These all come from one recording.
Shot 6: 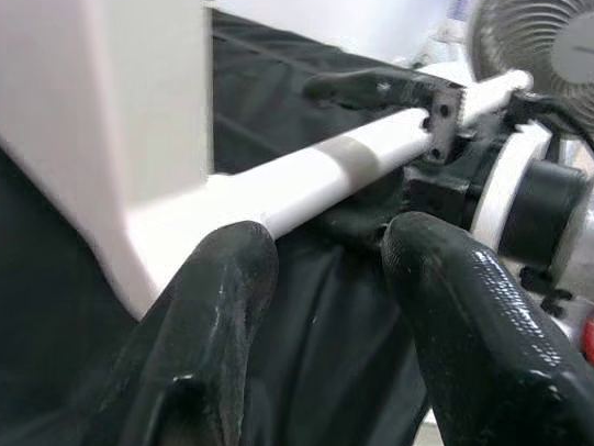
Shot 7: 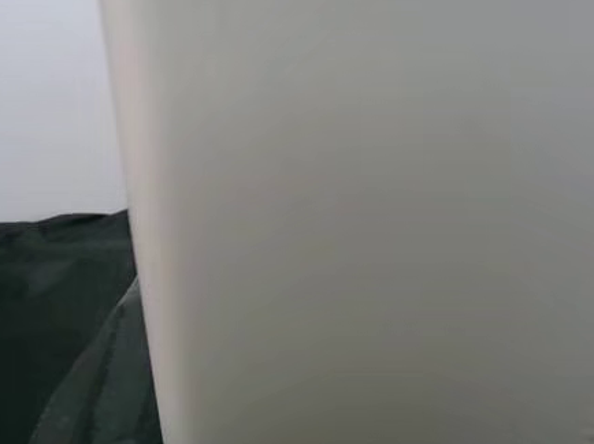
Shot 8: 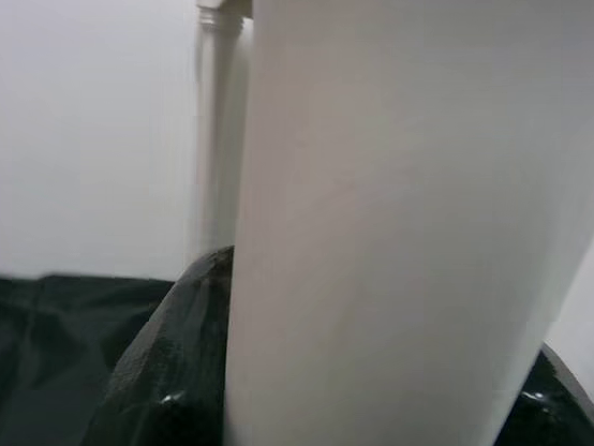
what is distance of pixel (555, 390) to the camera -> Pixel (555, 390) lies at roughly 2.4 inches from the camera.
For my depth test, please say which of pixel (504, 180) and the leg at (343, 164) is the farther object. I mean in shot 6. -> Of pixel (504, 180) and the leg at (343, 164), the camera is farther from the leg at (343, 164).
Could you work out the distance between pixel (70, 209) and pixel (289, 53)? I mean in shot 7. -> Between pixel (70, 209) and pixel (289, 53), the distance is 21.0 inches.
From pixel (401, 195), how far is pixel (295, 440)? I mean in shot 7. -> Between pixel (401, 195) and pixel (295, 440), the distance is 1.0 inches.
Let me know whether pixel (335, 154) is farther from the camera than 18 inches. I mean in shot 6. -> no
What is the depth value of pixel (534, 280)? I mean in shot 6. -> The camera's distance to pixel (534, 280) comes out to 7.8 inches.
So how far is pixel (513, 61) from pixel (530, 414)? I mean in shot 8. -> Pixel (513, 61) and pixel (530, 414) are 1.9 inches apart.
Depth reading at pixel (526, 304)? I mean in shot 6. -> Pixel (526, 304) lies at roughly 2.5 inches from the camera.
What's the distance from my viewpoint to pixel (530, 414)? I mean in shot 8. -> Seen from the camera, pixel (530, 414) lies at a depth of 2.4 inches.
